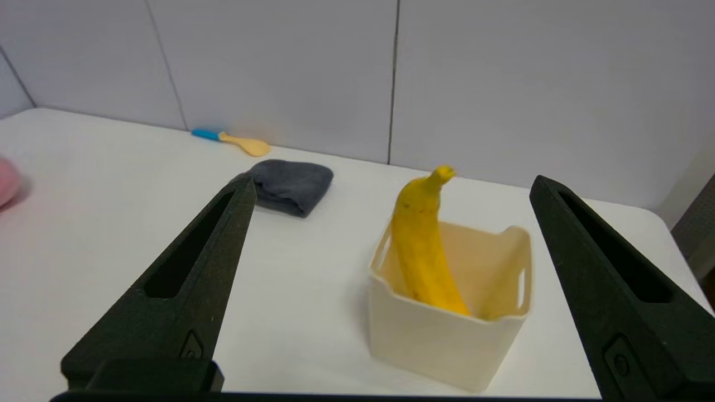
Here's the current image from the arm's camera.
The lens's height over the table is 32.9 centimeters.
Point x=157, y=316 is 27.1 centimeters above the table.
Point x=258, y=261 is 0.0 centimeters above the table.
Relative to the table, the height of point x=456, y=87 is 15.0 centimeters.
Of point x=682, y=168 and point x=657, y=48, point x=657, y=48 is higher.
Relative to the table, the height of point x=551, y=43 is 22.2 centimeters.
